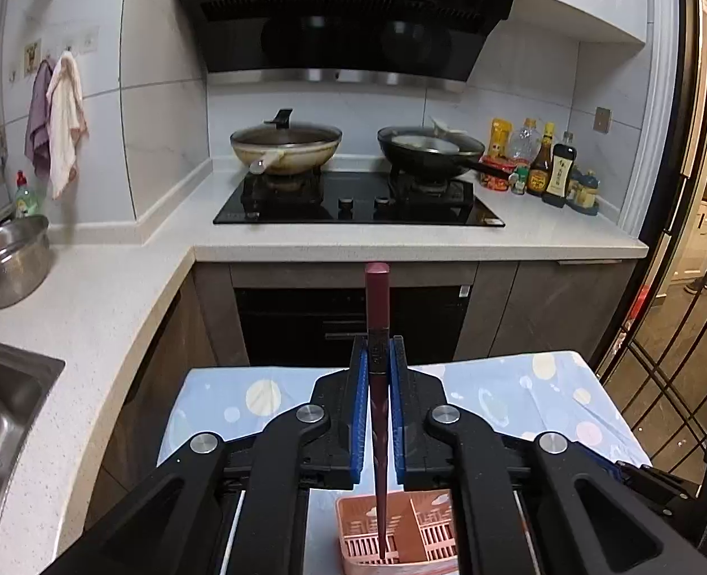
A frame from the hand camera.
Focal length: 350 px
Depth to point 601,50, please.

83.2 cm

depth of point 628,339

95.6 cm

Along the viewing direction, how far away is point 439,85?

101.6 cm

Say how far point 389,191 is from point 601,50.

103.6 cm

Tell me if point 477,185 is nearer to the camera than 51 cm. Return a boolean.

false

Could you estimate how far point 565,175 is from the camera?

97.0 cm

i need the depth for point 301,111

109.0 cm

